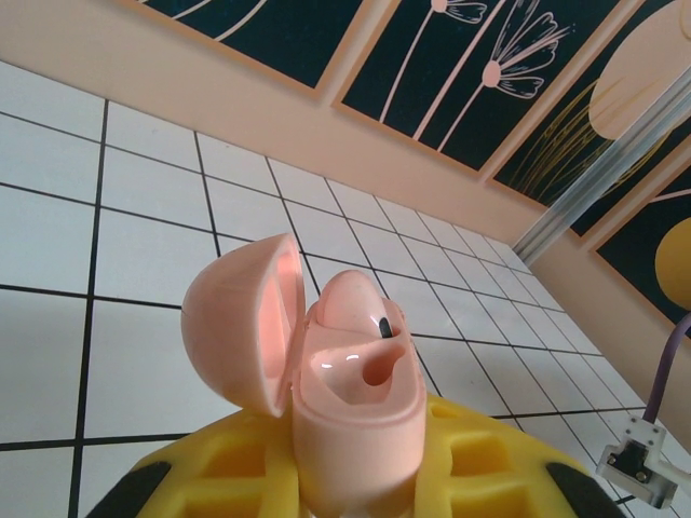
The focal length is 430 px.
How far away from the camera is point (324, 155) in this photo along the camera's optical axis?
625 mm

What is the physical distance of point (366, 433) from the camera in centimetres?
5.6

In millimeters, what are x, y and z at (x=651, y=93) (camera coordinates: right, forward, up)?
(558, 765, 304)

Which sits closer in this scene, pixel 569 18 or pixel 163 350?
pixel 163 350

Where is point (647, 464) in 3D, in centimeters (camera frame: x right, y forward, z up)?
(20.6, 28.7, -13.8)

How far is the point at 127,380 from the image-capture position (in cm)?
25.4

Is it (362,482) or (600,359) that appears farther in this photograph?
(600,359)

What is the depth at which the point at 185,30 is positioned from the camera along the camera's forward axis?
458 millimetres

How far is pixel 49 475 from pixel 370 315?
208 mm

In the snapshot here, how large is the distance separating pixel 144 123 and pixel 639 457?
0.55m

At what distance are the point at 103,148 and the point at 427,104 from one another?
431mm

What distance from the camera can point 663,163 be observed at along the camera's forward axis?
0.79 metres

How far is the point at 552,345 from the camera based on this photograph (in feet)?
2.14

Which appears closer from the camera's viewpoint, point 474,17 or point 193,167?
point 193,167

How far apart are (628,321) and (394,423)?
894 millimetres

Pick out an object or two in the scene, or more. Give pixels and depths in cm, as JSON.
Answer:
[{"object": "open charging case", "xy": [324, 356], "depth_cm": 7.2}]

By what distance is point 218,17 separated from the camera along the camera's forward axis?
0.46 metres

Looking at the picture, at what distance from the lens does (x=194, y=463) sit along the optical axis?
6.2 centimetres
